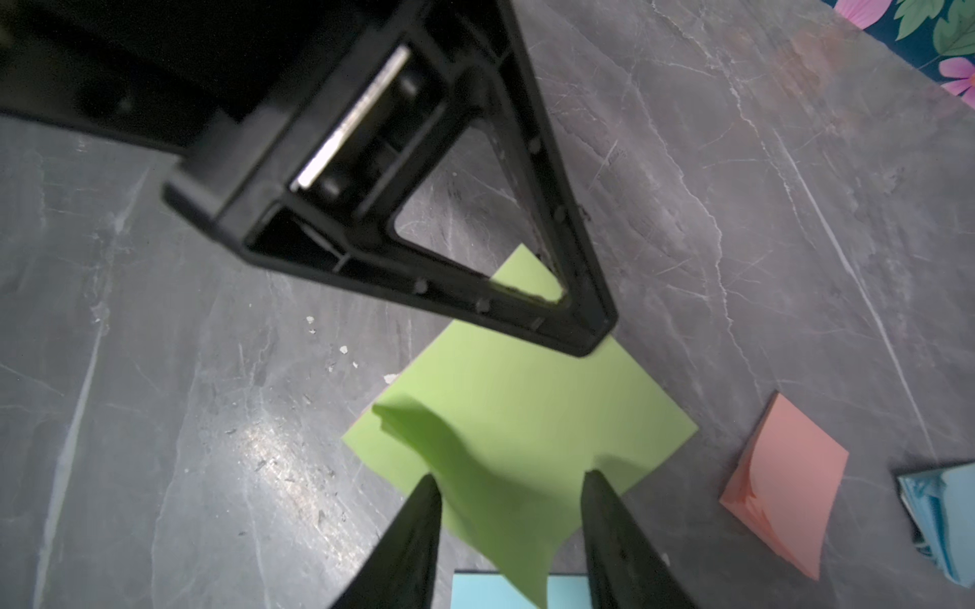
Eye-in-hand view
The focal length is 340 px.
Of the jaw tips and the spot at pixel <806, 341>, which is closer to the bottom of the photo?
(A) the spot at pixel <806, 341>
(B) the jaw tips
(B)
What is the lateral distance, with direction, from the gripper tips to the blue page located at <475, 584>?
1.5 cm to the left
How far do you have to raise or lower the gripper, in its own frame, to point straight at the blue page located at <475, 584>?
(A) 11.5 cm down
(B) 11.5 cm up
(A)
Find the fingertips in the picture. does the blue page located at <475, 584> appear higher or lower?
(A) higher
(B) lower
(B)
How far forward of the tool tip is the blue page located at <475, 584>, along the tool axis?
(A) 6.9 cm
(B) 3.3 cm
(B)
